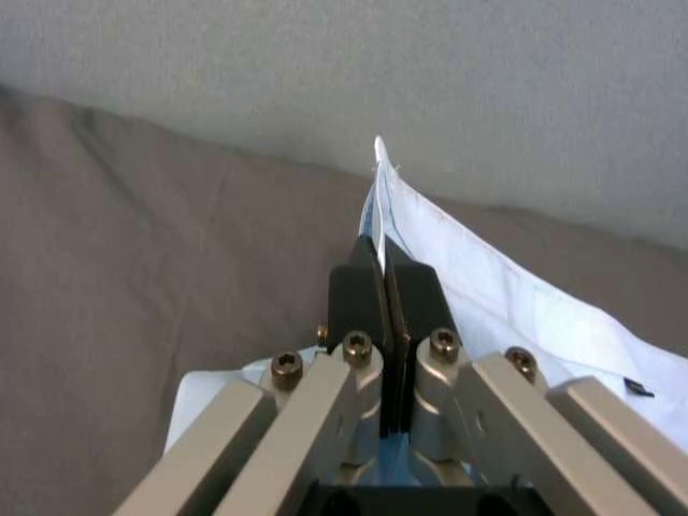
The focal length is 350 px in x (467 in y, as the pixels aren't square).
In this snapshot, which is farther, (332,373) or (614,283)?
(614,283)

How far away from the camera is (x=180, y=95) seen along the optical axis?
0.807 feet

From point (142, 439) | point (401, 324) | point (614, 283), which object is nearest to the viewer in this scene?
point (401, 324)

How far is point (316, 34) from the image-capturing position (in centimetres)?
22.8

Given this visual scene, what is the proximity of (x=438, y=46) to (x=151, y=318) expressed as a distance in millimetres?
219

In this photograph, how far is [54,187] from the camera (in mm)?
202

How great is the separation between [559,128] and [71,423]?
0.351m

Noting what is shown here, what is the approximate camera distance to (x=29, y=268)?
174 mm

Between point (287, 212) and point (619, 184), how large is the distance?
1.016 feet

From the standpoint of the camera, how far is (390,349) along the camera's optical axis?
9.5 centimetres

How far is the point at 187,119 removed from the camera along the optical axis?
0.258 m

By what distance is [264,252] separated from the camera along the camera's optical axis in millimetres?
223

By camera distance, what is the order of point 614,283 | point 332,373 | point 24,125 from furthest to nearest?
point 614,283 > point 24,125 > point 332,373

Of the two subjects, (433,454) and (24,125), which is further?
(24,125)

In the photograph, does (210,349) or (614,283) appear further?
(614,283)

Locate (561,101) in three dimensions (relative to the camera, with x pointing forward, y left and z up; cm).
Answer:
(26.8, -17.2, 9.2)

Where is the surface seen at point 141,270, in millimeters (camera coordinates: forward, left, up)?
(191, 110, -4)

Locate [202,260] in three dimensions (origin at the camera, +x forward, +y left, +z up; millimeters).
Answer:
(206, 82, 0)

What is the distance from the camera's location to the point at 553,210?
13.36 inches

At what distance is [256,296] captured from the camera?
0.673 ft

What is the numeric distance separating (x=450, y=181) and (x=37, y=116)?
1.016 ft

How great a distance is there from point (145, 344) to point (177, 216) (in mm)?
69

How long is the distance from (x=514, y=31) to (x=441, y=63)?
1.94 inches
